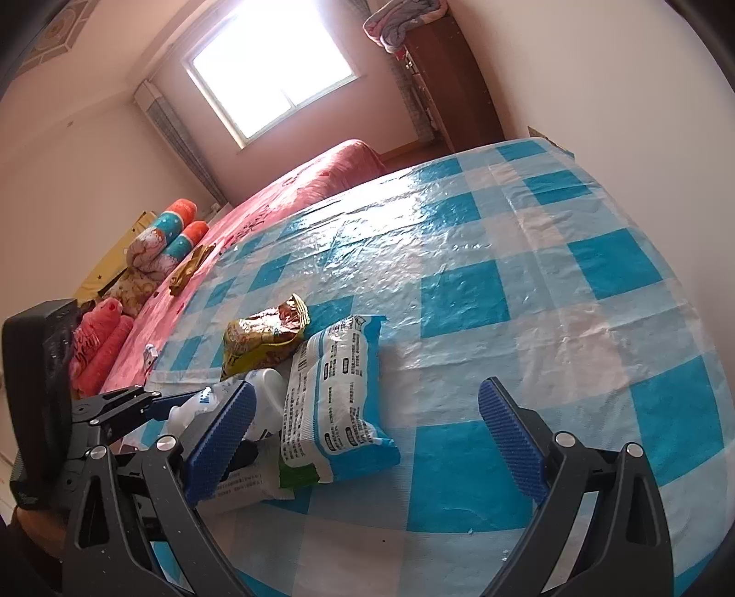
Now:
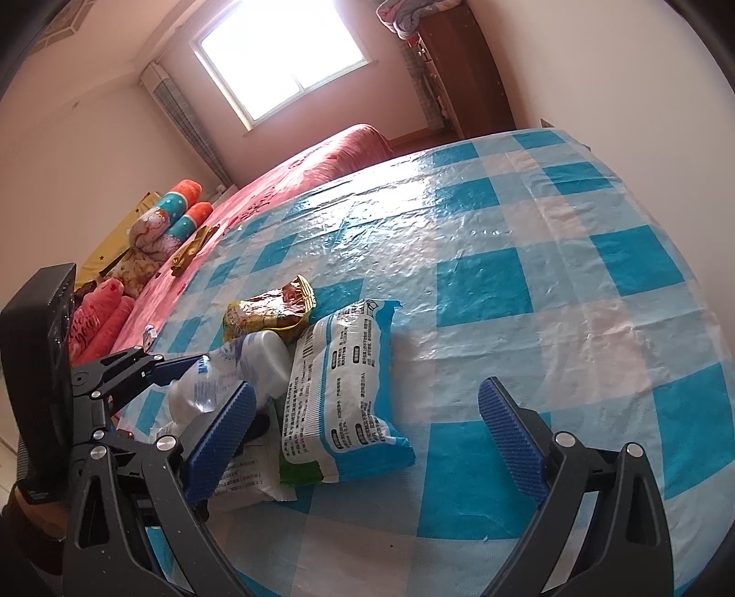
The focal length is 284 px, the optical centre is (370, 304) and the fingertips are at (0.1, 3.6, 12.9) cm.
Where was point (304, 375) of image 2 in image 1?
[299, 386]
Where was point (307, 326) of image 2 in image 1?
[302, 342]
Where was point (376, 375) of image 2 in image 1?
[364, 384]
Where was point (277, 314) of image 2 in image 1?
[274, 331]
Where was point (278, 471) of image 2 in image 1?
[278, 475]
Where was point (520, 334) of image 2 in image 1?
[499, 340]
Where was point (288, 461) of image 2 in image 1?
[287, 465]
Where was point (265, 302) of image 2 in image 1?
[263, 320]
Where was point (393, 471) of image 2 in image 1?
[382, 471]
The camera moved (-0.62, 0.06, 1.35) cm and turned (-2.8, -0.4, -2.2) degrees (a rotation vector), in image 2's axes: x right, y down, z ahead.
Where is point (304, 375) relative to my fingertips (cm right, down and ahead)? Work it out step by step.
Same point in image 1: (299, 386)
Lens distortion: small
Without the rotation = (299, 386) rotated by (2.8, 0.4, 2.2) degrees = (299, 368)
Parallax in y = 368 − 375 = -7 px, too small to triangulate
Depth ≈ 14.3 cm
Right of the camera ≈ -3.5 cm
Down from the camera ≈ 3.8 cm
Offset = (right, down, depth) − fingertips = (-3.5, 3.8, 14.3) − (0.1, 3.6, 12.9) = (-3.6, 0.2, 1.4) cm
Between the fingers? maybe
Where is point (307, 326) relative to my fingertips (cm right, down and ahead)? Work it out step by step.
Same point in image 1: (302, 342)
Lens distortion: small
Without the rotation = (302, 342) rotated by (2.8, 0.4, 2.2) degrees = (303, 325)
Parallax in x = 303 − 307 = -4 px, too small to triangulate
Depth ≈ 17.8 cm
Right of the camera = (x − centre x) × depth ÷ focal length = (307 − 370) × 17.8 ÷ 284 = -3.9 cm
Down from the camera = (y − centre y) × depth ÷ focal length = (326 − 304) × 17.8 ÷ 284 = 1.4 cm
Offset = (right, down, depth) − fingertips = (-3.9, 1.4, 17.8) − (0.1, 3.6, 12.9) = (-4.0, -2.2, 4.9) cm
Between the fingers? no
